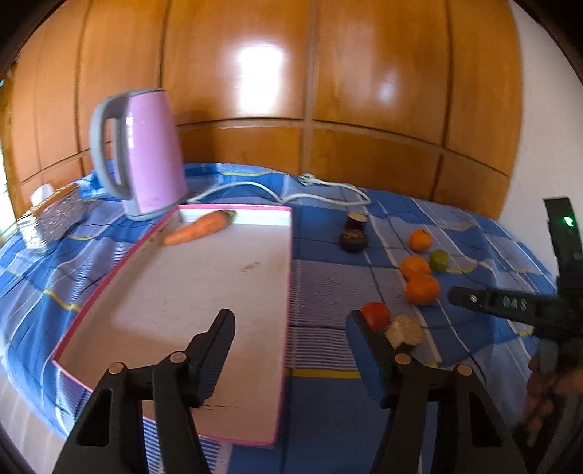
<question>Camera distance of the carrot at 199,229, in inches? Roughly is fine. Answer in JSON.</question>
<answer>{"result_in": 12}</answer>
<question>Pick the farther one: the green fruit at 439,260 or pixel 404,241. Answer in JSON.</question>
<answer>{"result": "pixel 404,241"}</answer>
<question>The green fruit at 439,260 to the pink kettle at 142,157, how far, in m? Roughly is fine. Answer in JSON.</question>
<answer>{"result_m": 0.50}</answer>
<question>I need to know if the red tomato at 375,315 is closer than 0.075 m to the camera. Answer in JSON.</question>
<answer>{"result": false}</answer>
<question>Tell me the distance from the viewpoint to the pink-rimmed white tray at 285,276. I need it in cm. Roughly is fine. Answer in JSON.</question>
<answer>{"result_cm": 24}</answer>
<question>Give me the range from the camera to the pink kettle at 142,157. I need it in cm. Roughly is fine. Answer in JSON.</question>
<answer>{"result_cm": 30}</answer>
